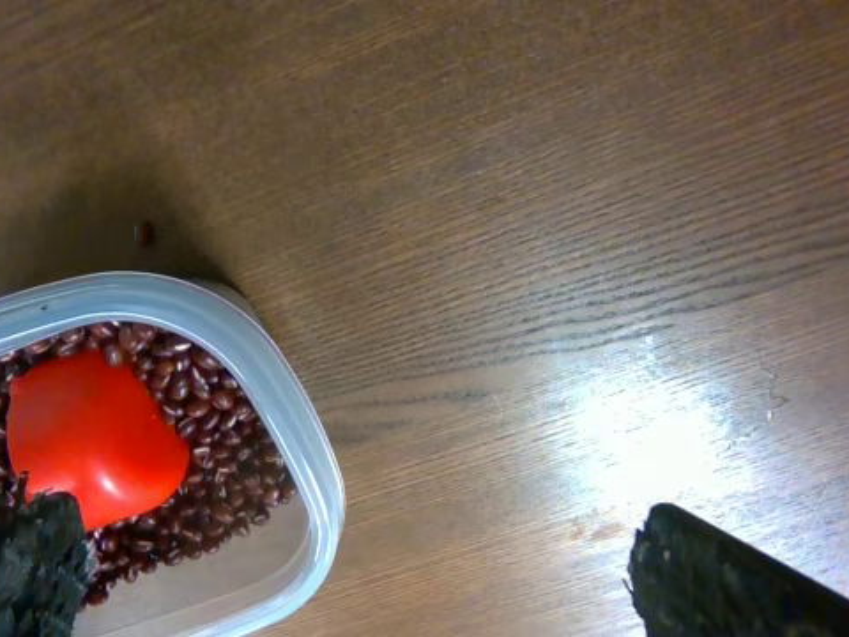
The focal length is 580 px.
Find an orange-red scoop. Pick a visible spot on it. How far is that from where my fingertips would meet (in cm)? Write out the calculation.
Where the fingertips would meet: at (367, 527), depth ≈ 9.5 cm
Orange-red scoop: at (96, 450), depth ≈ 16.8 cm
Ahead = object depth − fingertip depth = 16.8 − 9.5 = 7.3 cm
Right of the fingertips ≈ -8.0 cm
Down from the fingertips ≈ 0.4 cm
Straight-line distance = √(ahead² + right² + down²) = √(7.3² + (-8.0)² + 0.4²) = 10.8 cm
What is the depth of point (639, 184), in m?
0.203
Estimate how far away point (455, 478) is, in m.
0.246
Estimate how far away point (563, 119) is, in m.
0.195
